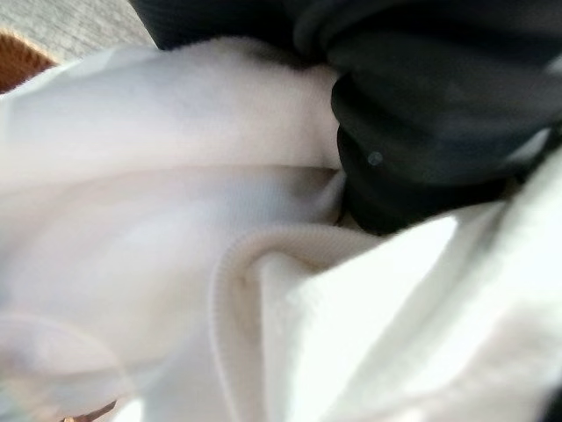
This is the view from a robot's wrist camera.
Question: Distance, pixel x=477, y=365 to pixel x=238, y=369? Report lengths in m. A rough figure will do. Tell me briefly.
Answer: Roughly 0.06m.

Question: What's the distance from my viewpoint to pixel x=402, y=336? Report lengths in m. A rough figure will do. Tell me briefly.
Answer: About 0.06m from the camera.

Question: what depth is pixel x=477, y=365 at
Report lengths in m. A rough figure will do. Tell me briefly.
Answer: About 0.06m from the camera.

